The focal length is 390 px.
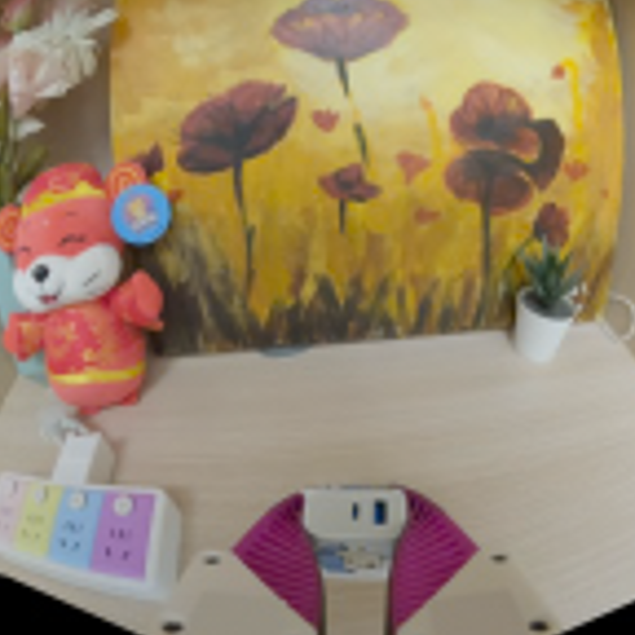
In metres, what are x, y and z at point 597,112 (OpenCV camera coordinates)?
(0.267, -0.209, 0.259)

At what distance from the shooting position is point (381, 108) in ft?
0.92

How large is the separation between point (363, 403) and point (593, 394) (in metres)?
0.22

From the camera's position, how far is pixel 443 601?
7.1 centimetres

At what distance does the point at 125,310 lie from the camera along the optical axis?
0.30m

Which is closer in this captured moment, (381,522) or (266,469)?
(381,522)

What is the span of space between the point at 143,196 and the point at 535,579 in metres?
0.40

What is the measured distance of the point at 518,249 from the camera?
0.33 m

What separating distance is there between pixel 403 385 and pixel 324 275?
0.12 m

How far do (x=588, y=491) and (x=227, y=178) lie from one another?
0.38 meters

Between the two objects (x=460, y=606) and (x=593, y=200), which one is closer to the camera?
(x=460, y=606)

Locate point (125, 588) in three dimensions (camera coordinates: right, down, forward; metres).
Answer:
(-0.125, 0.165, 0.171)

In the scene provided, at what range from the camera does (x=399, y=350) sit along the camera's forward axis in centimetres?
36.6

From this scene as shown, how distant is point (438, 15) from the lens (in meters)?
0.24

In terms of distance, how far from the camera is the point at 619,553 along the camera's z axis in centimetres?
16.5

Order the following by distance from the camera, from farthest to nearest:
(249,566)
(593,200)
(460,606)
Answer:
1. (593,200)
2. (249,566)
3. (460,606)

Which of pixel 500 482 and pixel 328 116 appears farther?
pixel 328 116

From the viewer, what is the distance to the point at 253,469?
0.900 feet

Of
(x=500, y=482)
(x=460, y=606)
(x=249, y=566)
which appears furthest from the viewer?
(x=500, y=482)

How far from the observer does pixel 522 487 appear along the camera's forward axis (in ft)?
0.76

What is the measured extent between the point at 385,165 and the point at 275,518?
275 mm

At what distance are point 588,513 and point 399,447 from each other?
16.0 cm

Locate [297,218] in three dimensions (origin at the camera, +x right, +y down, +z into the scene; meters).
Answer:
(-0.018, -0.084, 0.321)
